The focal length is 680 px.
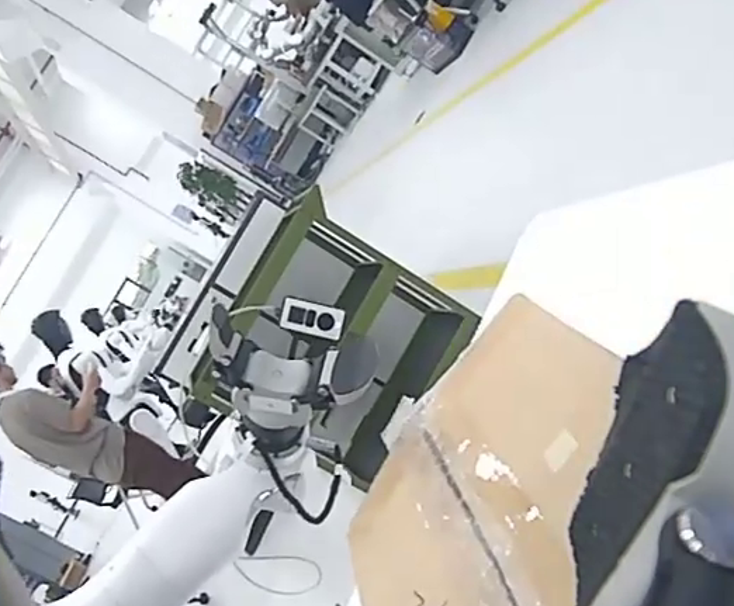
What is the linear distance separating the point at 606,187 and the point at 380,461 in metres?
1.14

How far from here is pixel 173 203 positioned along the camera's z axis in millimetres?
5913

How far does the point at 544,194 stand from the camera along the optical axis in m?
2.55

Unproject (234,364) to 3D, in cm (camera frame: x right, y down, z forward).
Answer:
(-12.1, 5.5, 57.6)

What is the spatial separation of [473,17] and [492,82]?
1.25m

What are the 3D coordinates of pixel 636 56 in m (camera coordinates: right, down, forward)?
(0.964, -0.893, 2.485)

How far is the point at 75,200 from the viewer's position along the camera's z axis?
5974mm

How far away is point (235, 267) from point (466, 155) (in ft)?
5.76

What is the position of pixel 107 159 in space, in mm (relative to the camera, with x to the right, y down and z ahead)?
(-2378, -1275, 5877)

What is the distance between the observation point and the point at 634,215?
0.71m

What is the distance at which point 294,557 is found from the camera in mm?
2583

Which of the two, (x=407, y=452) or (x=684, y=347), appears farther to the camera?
(x=407, y=452)

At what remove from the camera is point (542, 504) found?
0.34 meters

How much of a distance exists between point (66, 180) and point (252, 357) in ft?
20.36

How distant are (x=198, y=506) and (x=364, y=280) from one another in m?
1.49

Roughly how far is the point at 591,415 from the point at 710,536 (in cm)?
28.9

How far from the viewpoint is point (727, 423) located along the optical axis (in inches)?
3.05

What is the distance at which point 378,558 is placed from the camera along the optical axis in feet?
1.56

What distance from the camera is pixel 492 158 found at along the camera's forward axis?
10.545ft
